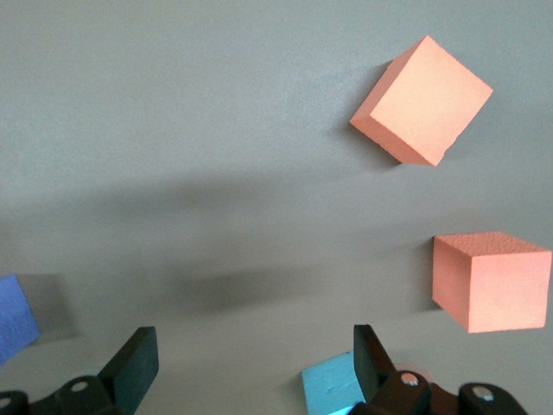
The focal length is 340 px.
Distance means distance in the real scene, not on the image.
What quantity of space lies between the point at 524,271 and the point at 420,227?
0.08 m

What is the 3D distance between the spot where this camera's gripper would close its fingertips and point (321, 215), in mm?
147

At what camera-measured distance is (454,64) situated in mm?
215

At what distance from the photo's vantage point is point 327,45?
26.5cm

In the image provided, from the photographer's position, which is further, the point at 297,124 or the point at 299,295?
the point at 299,295

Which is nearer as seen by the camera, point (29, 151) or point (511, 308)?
point (511, 308)

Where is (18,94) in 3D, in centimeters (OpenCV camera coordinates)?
(-20.9, -9.2, 26.7)

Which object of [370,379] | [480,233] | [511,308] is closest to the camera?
[370,379]

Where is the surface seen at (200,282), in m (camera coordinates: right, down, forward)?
(-0.070, 0.066, 0.301)

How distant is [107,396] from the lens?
100 millimetres

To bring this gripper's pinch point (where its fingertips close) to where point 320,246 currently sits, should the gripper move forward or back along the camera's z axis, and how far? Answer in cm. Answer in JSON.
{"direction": "forward", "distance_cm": 13.3}

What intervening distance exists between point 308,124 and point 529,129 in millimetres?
188

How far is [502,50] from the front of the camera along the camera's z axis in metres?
0.27

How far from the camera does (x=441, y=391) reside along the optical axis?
10.6cm

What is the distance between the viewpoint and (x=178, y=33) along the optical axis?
0.857 ft

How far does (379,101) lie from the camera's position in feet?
0.72

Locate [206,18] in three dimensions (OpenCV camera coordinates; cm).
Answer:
(-5.6, -14.9, 26.0)

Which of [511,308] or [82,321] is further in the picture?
[82,321]

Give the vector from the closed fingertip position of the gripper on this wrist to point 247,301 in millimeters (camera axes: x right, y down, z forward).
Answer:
(-17, 25, 142)

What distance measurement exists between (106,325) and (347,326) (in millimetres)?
224

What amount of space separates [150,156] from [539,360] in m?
0.41

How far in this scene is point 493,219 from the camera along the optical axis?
296 millimetres

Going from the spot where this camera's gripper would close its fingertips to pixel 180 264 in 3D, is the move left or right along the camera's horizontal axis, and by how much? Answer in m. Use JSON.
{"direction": "left", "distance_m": 0.076}

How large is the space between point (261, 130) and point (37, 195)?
7.84 inches

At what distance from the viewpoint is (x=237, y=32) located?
0.860ft

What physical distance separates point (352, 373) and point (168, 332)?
170 mm

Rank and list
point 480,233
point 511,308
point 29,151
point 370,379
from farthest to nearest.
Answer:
point 480,233 → point 29,151 → point 511,308 → point 370,379
